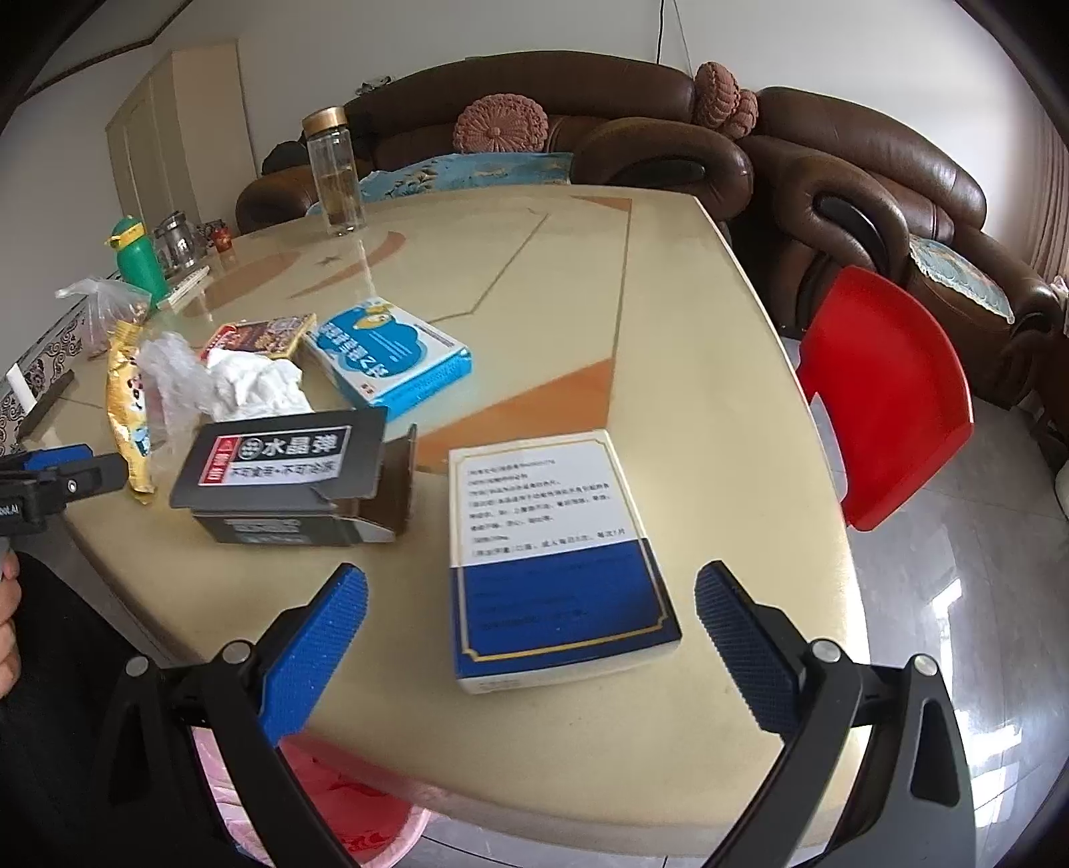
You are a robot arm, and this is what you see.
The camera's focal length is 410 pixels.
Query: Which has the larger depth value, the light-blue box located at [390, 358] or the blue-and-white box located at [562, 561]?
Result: light-blue box
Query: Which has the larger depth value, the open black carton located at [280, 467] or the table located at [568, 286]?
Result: table
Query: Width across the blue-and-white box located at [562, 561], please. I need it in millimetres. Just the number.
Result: 59
